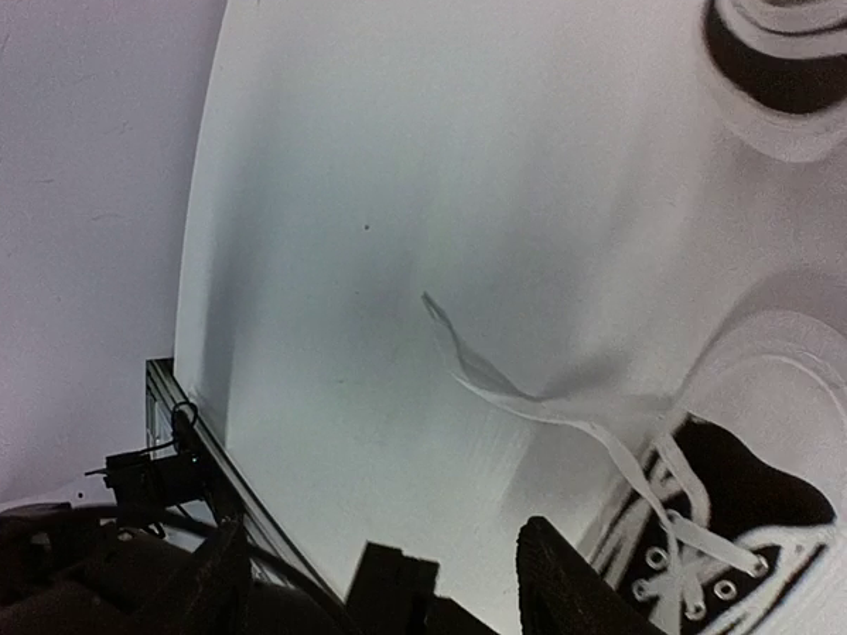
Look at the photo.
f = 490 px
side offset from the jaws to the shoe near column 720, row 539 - right by 4.7 inches
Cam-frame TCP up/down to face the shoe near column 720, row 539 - down
